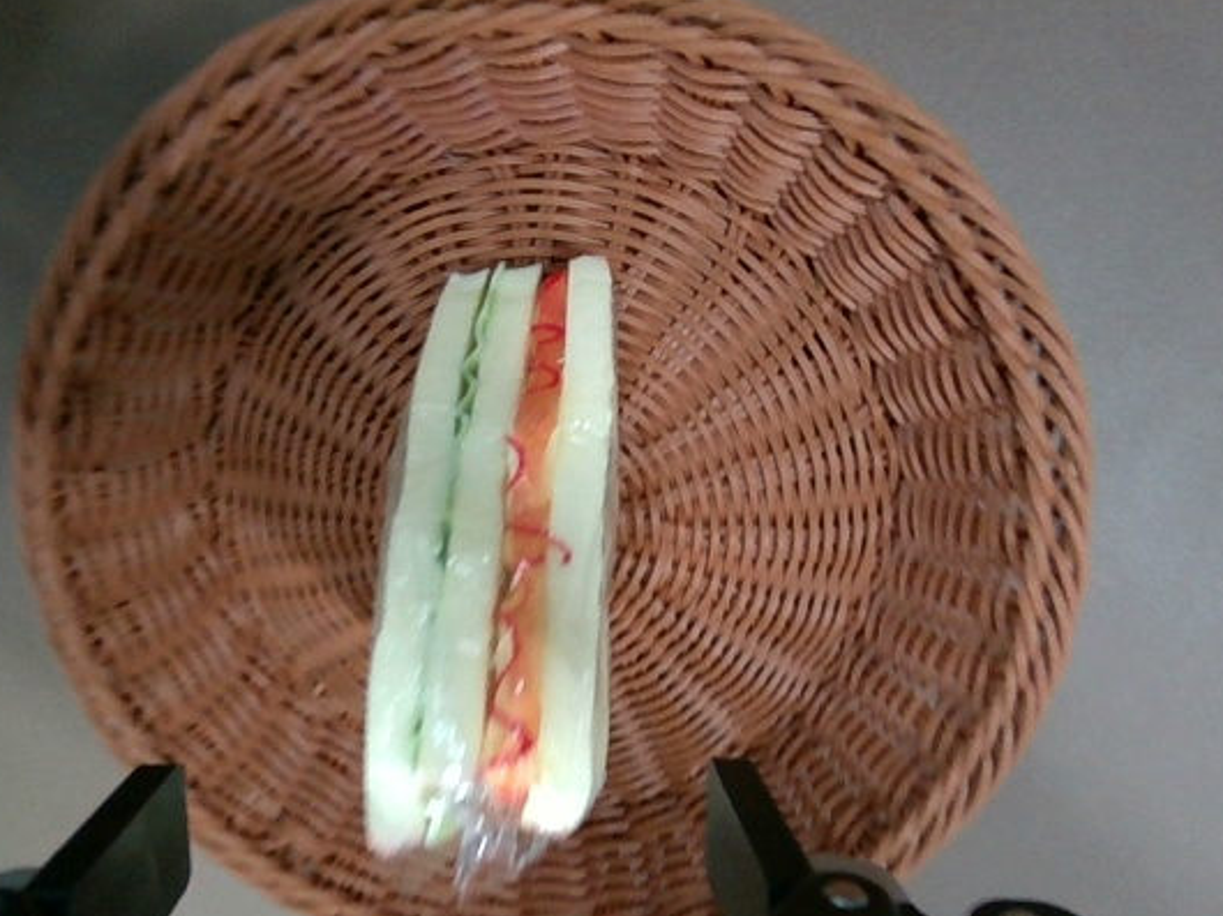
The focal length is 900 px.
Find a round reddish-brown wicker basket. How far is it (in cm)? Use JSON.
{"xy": [850, 575], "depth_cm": 28.1}
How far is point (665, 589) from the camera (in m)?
0.287
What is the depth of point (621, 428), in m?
0.270
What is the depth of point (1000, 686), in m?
0.242
